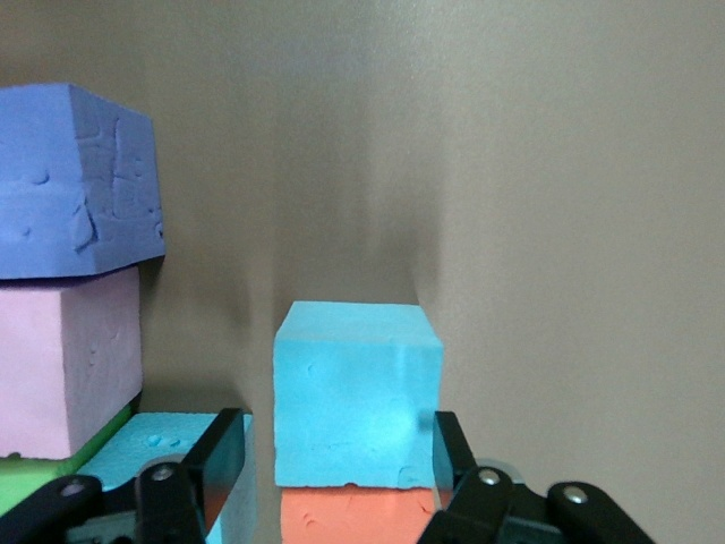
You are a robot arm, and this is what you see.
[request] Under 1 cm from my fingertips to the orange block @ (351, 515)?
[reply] no
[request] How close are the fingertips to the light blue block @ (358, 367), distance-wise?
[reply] 3.5 cm, roughly.
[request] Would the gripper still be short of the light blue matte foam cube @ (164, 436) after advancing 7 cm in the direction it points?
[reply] no
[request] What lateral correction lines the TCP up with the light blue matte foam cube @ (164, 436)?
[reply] Roughly 8.1 cm to the left for the light blue matte foam cube @ (164, 436).
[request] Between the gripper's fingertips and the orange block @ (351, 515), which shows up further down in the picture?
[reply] In the picture, the orange block @ (351, 515) appears further down.
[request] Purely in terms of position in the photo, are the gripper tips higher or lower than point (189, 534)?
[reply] The gripper tips are higher in the photo.
